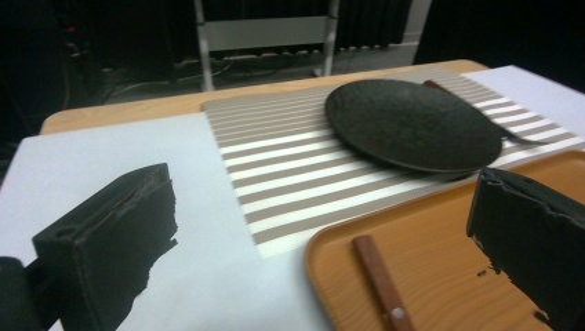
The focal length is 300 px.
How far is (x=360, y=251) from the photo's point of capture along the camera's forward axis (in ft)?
0.731

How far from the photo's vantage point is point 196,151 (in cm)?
32.7

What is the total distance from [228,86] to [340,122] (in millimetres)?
1637

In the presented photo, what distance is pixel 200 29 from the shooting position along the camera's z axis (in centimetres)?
152.4

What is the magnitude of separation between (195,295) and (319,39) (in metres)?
1.844

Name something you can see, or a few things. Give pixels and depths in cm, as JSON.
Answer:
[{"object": "wood-handled knife", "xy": [378, 283], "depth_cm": 20.4}, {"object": "striped placemat", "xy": [290, 166], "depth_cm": 31.4}, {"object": "orange wooden tray", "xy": [428, 269], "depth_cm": 22.4}, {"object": "dark round plate", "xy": [414, 124], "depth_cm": 37.7}]

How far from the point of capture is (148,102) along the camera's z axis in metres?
0.443

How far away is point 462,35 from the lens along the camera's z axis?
1346 millimetres

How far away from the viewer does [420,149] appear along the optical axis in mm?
335

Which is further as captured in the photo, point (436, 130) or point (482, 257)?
point (436, 130)

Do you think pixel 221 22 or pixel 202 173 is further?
pixel 221 22

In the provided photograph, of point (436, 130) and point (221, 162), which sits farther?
point (436, 130)

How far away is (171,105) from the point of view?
43.7 centimetres

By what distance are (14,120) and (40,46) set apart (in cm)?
30.0

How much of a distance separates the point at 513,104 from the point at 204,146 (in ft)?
1.517

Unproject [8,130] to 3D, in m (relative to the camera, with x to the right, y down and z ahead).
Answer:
(-0.995, -0.125, 1.044)

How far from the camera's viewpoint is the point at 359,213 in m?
0.269

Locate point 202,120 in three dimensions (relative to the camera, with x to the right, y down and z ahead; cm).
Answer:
(-11.4, -5.7, 37.6)
